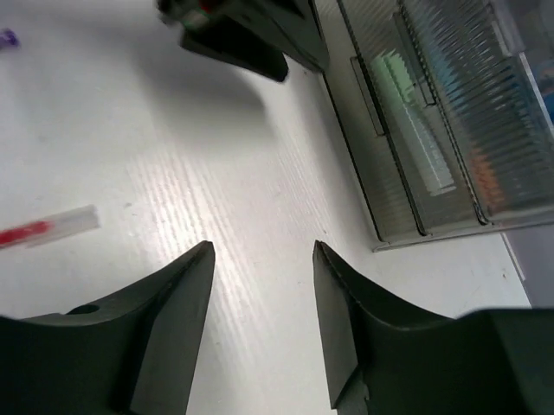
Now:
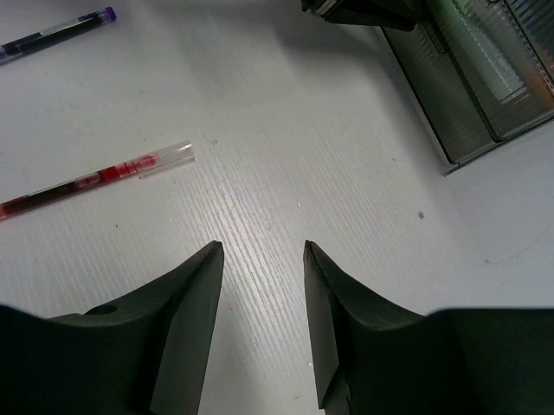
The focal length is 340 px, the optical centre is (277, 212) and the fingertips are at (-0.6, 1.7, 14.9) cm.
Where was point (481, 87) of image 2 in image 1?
[414, 174]
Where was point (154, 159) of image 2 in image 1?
[47, 225]
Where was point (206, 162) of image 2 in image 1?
[115, 228]
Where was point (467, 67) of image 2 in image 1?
[402, 150]
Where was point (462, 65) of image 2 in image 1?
[398, 148]
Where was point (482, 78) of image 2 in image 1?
[415, 165]
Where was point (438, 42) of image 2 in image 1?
[378, 122]
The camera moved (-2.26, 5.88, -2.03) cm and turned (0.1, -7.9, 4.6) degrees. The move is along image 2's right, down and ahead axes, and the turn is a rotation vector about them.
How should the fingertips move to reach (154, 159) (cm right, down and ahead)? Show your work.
Same point in image 1: (47, 225)
Lens distortion: small
Without the rotation = (47, 225) rotated by (-0.1, 7.9, -4.6) degrees = (111, 240)
Shift in y = 240 − 159 = 81 px
Pixels from centre = 240 − 212 = 28 px
Depth = (focal length × move down − pixels from centre × move ahead) / shift = (340 × 5.88 − 28 × (-2.03)) / 81 = (1999.2 − (-56.84)) / 81 = 2056.04 / 81 = 25.4 cm
Right of the camera = (x − centre x) × depth / focal length = (154 − 277) × 25.4 / 340 = -9.2 cm
Down from the camera = (y − centre y) × depth / focal length = (159 − 212) × 25.4 / 340 = -4.0 cm
From the fingertips = (right, down, depth) − fingertips = (-9.2, -4.0, 25.4) − (-0.6, 1.7, 14.9) = (-8.6, -5.7, 10.5) cm
Would the fingertips close on that exact spot? no
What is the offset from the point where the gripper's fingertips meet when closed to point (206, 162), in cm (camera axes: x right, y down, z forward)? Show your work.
Same point in image 1: (115, 228)
Lens distortion: small
Without the rotation = (115, 228) rotated by (-0.1, 7.9, -4.6) degrees = (171, 238)
Shift in y = 238 − 162 = 76 px
Pixels from centre = 238 − 212 = 26 px
Depth = (focal length × move down − pixels from centre × move ahead) / shift = (340 × 5.88 − 26 × (-2.03)) / 76 = (1999.2 − (-52.78)) / 76 = 2051.98 / 76 = 27.0 cm
Right of the camera = (x − centre x) × depth / focal length = (206 − 277) × 27.0 / 340 = -5.6 cm
Down from the camera = (y − centre y) × depth / focal length = (162 − 212) × 27.0 / 340 = -4.0 cm
From the fingertips = (right, down, depth) − fingertips = (-5.6, -4.0, 27.0) − (-0.6, 1.7, 14.9) = (-5.0, -5.7, 12.1) cm
Would the fingertips close on that exact spot? no
